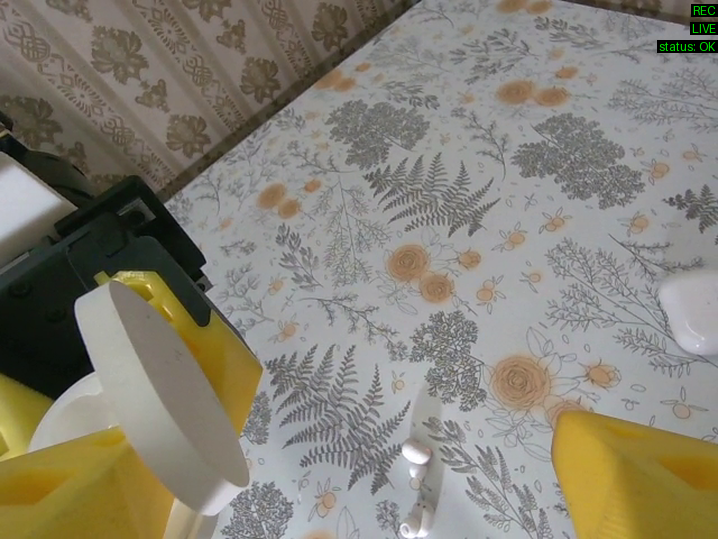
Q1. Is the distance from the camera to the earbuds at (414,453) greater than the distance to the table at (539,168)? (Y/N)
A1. N

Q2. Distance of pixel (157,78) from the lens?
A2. Approximately 60.1 centimetres.

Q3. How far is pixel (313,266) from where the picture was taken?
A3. 45.3 centimetres, roughly.

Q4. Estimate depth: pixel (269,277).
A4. Looks like 46.7 centimetres.

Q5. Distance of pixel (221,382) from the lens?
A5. Estimated at 12.4 centimetres.

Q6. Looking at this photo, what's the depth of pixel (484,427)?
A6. 31.2 centimetres from the camera.

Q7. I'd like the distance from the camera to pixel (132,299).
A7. Around 10.5 centimetres.

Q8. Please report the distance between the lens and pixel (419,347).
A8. I'd say 36.3 centimetres.

